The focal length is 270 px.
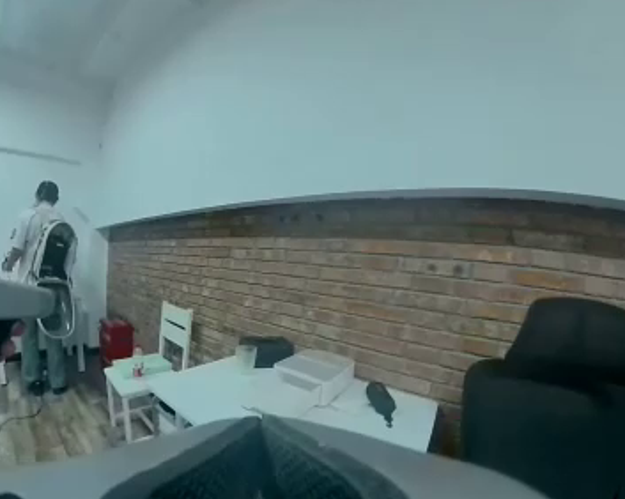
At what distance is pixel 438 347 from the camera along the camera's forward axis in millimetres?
838

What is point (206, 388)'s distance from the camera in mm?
716

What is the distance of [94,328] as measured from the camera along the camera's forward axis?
2126mm

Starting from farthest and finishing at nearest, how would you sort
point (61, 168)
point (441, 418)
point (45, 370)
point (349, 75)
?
point (61, 168) → point (45, 370) → point (349, 75) → point (441, 418)

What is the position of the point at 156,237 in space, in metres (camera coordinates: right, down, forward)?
(-1.125, -0.110, 1.753)

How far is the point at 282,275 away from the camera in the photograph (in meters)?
1.176

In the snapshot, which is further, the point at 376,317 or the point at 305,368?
the point at 376,317

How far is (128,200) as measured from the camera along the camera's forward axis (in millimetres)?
1770

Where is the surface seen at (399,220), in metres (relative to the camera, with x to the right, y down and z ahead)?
(0.308, -0.106, 0.958)

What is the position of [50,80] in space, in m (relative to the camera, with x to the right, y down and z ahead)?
(-2.538, -1.884, 1.762)

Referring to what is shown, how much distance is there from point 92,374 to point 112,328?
48.0 centimetres

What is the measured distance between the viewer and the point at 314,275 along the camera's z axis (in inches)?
43.32

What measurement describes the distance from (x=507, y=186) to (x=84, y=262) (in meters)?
3.180

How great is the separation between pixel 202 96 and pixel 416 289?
4.899 ft

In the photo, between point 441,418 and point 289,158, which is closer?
point 441,418

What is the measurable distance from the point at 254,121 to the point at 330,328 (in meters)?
0.961

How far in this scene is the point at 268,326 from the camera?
118.4cm

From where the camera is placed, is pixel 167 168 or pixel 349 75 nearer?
pixel 349 75

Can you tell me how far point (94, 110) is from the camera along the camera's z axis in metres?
2.207

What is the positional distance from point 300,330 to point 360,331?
265 millimetres

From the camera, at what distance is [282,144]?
106.5 centimetres

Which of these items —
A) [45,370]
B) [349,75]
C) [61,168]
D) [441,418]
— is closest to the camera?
[441,418]

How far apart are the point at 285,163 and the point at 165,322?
1.245 m
